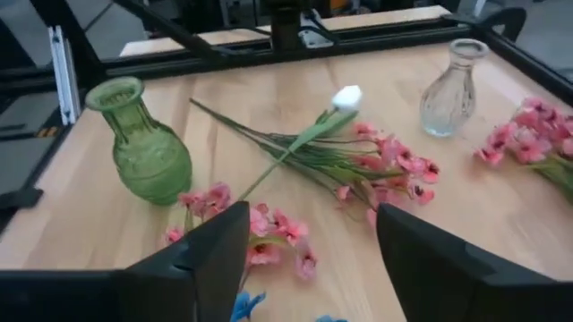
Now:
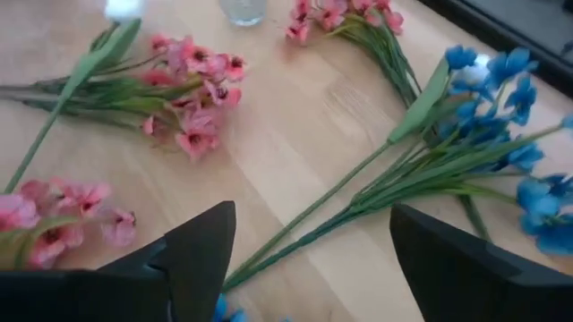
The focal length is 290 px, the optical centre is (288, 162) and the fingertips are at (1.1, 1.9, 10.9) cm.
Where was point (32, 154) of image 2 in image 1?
[258, 182]
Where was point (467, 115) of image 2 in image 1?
out of view
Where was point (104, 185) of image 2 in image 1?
[304, 226]
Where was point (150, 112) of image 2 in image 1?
[346, 182]
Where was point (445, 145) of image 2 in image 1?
out of view
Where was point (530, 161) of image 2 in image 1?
out of view
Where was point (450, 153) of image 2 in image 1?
out of view
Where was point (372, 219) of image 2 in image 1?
out of view
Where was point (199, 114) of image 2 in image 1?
[389, 199]
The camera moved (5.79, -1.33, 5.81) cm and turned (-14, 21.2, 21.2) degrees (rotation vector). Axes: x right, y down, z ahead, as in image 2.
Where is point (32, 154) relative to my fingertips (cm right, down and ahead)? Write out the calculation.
Same point in image 1: (258, 182)
Lens distortion: small
Without the rotation = (258, 182) rotated by (14, -21.2, -21.2) degrees = (138, 142)
Shift in x = 138 − 32 = 106 px
Pixels from centre = 138 − 288 = -150 px
Depth = (focal length × move right − pixels from centre × move ahead) ÷ shift = (290 × 5.79 − (-150) × 5.81) ÷ 106 = (1679.1 − (-871.5)) ÷ 106 = 2550.6 ÷ 106 = 24.1 cm
Right of the camera ≈ -21.5 cm
Down from the camera ≈ -0.7 cm
Offset = (right, down, depth) − fingertips = (-21.5, -0.7, 24.1) − (1.1, 1.9, 10.9) = (-22.6, -2.6, 13.2) cm
Would closing now pinch that exact spot? no
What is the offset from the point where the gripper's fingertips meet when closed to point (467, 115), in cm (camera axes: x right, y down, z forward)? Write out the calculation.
Same point in image 1: out of view, so can't triangulate
Depth by eye ≈ 22.6 cm
Right of the camera ≈ 14.2 cm
Down from the camera ≈ -3.7 cm
Offset = (right, down, depth) − fingertips = (14.2, -3.7, 22.6) − (1.1, 1.9, 10.9) = (13.1, -5.6, 11.7) cm
Would closing now pinch that exact spot? no
